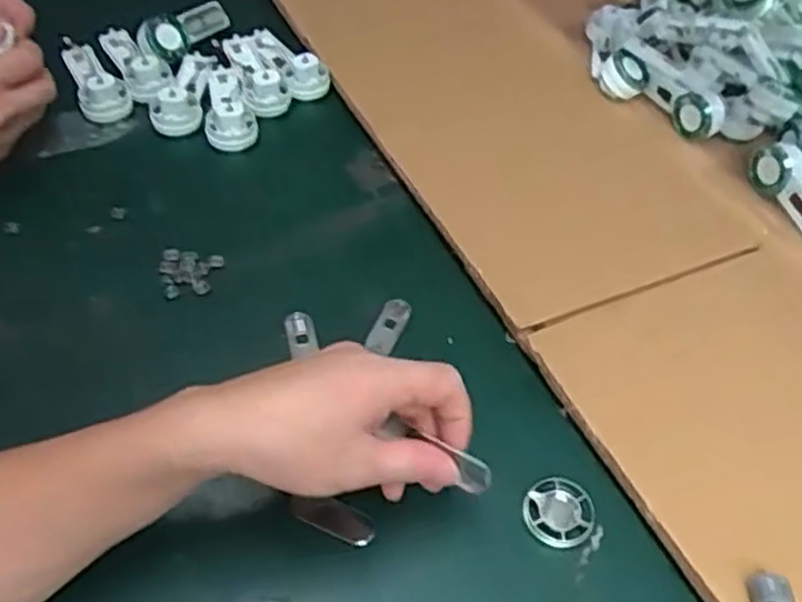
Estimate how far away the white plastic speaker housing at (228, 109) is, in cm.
65.6
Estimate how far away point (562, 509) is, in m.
0.456
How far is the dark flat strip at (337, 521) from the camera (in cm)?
44.7
